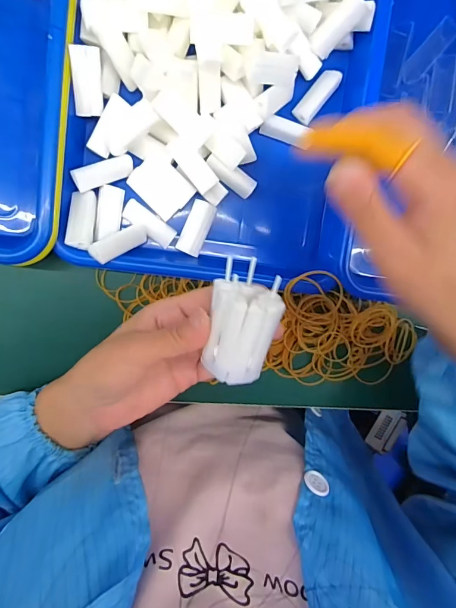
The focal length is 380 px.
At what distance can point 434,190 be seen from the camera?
19.0cm

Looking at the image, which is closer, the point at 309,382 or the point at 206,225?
the point at 206,225

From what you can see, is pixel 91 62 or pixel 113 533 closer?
pixel 113 533

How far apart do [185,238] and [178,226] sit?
0.013 m

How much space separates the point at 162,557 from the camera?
0.704ft

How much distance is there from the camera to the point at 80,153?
298mm

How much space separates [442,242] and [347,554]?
0.652 ft

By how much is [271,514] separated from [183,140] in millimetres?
275

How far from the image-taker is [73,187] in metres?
0.291

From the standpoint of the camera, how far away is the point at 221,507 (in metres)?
0.249

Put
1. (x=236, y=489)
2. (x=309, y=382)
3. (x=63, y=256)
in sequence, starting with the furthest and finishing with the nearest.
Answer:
1. (x=309, y=382)
2. (x=63, y=256)
3. (x=236, y=489)

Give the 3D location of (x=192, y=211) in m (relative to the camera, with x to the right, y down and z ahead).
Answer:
(-0.030, -0.078, 0.317)

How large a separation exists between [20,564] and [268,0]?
15.43 inches

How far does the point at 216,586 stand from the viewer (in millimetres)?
216

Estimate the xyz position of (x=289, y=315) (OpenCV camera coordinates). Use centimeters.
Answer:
(5.4, 1.0, 33.3)

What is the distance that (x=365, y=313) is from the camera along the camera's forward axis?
0.341 metres

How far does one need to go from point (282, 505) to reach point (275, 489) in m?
0.012

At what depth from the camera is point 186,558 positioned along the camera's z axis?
0.727 ft

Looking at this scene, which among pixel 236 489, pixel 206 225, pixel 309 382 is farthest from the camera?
pixel 309 382

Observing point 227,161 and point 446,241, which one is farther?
point 227,161

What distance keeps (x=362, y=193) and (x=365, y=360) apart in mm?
221

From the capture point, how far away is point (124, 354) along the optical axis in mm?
239

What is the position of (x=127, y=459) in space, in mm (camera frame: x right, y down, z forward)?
(-70, 108, 260)
